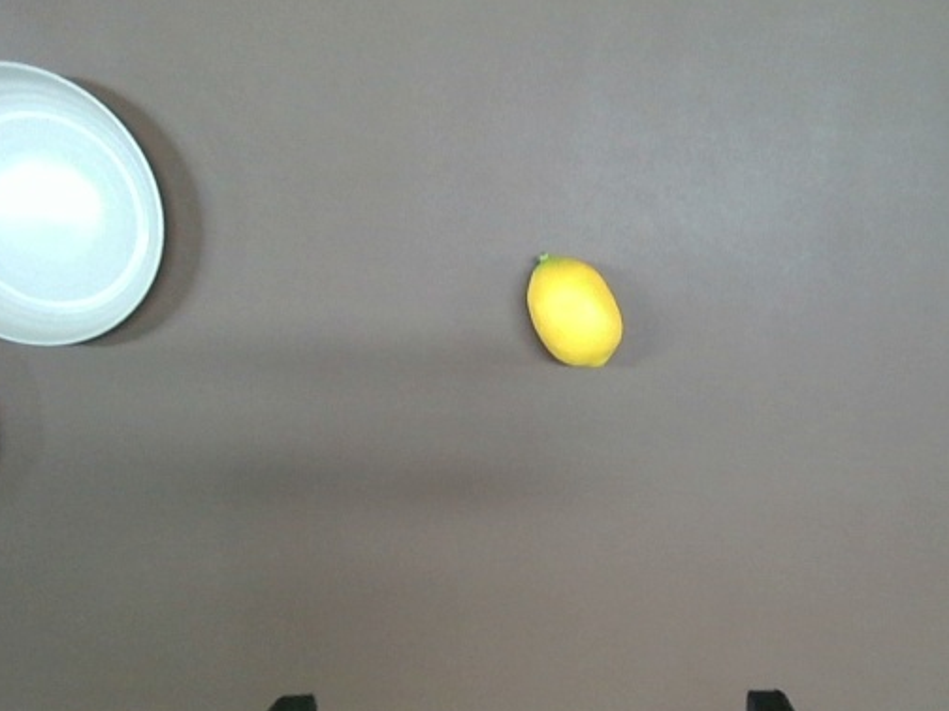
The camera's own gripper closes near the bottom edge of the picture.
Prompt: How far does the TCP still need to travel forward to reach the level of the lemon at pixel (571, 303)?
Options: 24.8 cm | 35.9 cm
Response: 35.9 cm

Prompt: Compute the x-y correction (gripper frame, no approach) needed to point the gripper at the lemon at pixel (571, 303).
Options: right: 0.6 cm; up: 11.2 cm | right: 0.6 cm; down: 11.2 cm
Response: right: 0.6 cm; up: 11.2 cm

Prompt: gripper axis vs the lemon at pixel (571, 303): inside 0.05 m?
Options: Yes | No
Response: No

